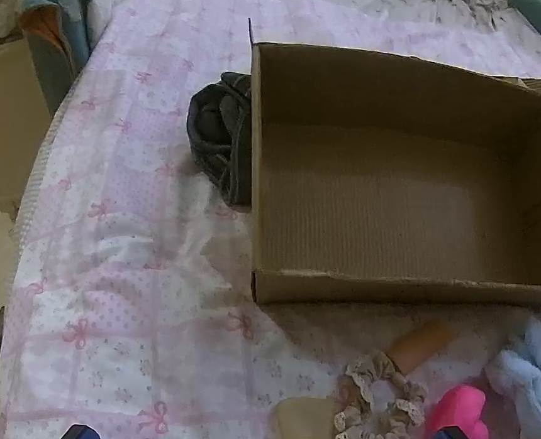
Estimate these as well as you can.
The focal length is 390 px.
please estimate depth for the bed seen at (145, 364)
No need to be exact.
About 10 inches.
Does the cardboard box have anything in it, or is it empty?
It looks empty.
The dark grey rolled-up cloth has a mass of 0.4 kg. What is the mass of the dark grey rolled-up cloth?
0.4 kg
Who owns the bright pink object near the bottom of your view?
I can't tell who owns it from the image.
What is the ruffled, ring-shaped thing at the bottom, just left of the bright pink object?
It looks like a beige fabric scrunchie.
